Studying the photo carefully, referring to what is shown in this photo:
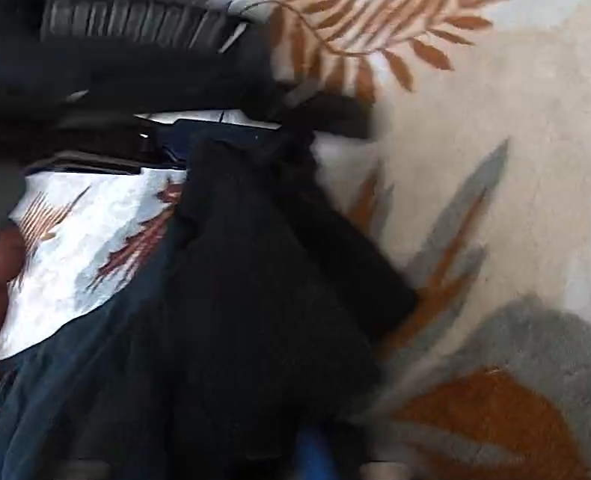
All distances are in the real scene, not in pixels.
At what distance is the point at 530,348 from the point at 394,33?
166mm

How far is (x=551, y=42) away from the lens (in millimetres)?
136

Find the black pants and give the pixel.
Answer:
[235, 318]

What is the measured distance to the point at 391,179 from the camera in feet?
0.490

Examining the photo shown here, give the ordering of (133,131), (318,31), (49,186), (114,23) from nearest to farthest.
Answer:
(114,23)
(133,131)
(318,31)
(49,186)

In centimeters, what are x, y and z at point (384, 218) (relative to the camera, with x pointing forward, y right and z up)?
(14.1, 2.8, 0.7)

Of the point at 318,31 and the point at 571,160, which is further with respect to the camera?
the point at 318,31

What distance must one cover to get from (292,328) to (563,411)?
0.065 metres

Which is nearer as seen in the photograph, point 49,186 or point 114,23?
point 114,23

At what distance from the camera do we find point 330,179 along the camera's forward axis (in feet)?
0.551

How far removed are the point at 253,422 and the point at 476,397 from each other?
5.4 cm

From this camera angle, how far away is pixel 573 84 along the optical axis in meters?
0.120

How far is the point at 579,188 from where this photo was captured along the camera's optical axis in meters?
0.103

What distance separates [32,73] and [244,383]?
0.285 feet

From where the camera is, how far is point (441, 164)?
0.458 ft

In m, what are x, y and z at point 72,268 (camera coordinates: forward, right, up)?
(0.280, -0.147, -0.018)

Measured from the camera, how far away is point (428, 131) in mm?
152

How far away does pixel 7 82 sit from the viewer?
2.91 inches
